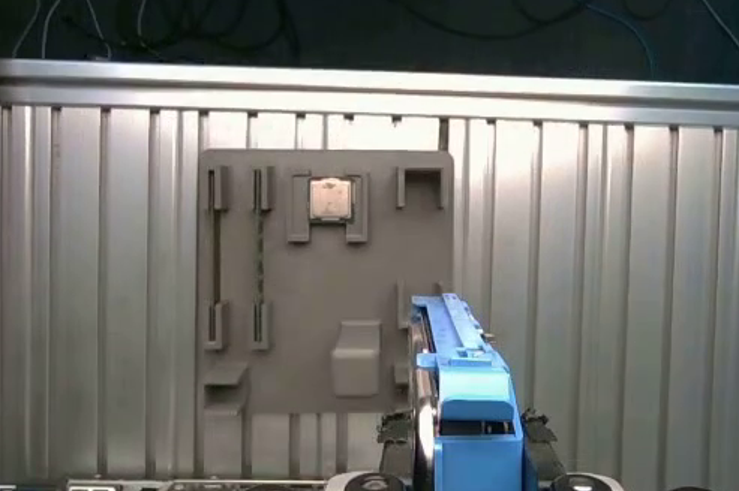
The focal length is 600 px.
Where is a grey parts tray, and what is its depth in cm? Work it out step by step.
Pixel: (321, 282)
Edges: (325, 151), (325, 410)
Apparent size = 410 - 151 = 259 px
Physical size ~ 21.5 cm
Depth = focal length * physical size / apparent size = 600 * 21.5 / 259 = 49.8 cm
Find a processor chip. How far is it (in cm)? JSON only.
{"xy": [330, 199], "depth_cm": 47.6}
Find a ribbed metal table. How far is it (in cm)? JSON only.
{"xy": [688, 313], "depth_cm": 51.5}
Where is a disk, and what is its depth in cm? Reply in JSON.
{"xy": [468, 407], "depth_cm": 13.5}
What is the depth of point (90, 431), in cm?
48.9
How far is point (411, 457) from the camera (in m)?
0.138
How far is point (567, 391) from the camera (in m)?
0.510
